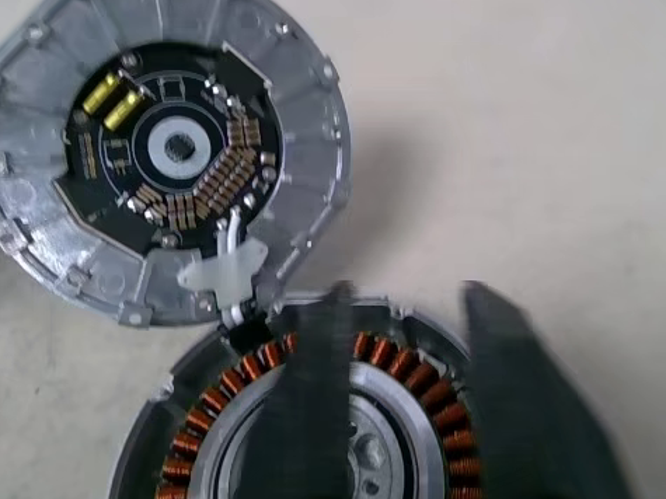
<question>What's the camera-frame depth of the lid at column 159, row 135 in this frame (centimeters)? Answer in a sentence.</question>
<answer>From the lens, the lid at column 159, row 135 is about 12.1 cm away.</answer>
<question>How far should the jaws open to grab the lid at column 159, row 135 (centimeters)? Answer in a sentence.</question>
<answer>The breadth of the lid at column 159, row 135 is about 7.3 cm.</answer>
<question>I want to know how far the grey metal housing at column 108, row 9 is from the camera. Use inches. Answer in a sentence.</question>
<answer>The range from the camera to the grey metal housing at column 108, row 9 is 4.4 in.</answer>
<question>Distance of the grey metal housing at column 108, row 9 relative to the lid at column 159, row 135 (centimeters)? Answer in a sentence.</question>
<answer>The lid at column 159, row 135 and the grey metal housing at column 108, row 9 sit about 2.7 cm from each other.</answer>
